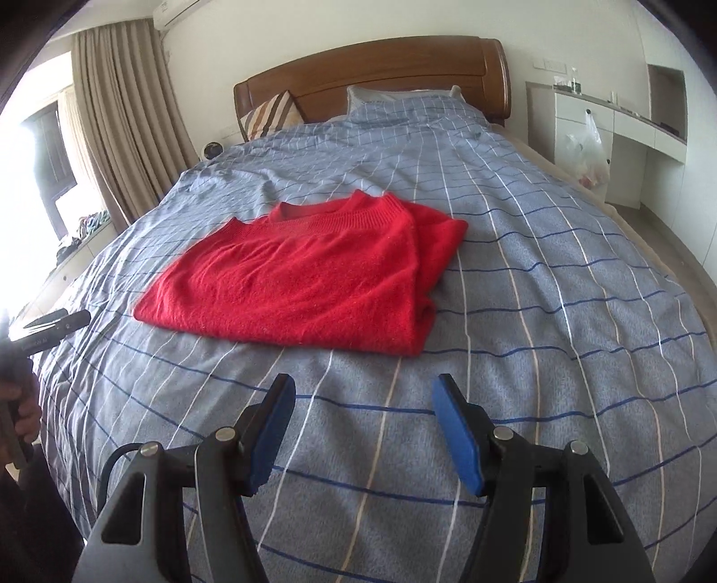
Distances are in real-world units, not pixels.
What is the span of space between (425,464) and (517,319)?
132 mm

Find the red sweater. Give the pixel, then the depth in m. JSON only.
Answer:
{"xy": [305, 278], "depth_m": 0.244}

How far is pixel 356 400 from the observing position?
164 mm

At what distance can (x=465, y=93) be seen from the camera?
1.13 meters

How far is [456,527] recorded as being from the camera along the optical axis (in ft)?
0.33

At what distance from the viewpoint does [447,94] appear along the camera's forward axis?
109.2 centimetres

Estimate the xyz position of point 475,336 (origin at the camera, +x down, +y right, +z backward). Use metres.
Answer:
(0.021, 0.083, -0.190)

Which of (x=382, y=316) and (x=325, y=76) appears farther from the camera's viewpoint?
(x=325, y=76)

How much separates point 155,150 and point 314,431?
2.49 metres

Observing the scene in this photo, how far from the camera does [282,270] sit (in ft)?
0.84

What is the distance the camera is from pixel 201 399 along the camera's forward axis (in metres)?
0.18

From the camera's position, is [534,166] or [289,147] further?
[289,147]

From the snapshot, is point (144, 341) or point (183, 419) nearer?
point (183, 419)

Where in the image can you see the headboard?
(372, 67)

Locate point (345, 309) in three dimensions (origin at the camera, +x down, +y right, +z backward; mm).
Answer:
(1, -13, -207)

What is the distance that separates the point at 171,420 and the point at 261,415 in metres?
0.15

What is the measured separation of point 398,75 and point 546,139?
91.0 centimetres

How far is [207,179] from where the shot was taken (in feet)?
2.97

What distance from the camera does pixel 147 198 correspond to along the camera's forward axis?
1.52 metres
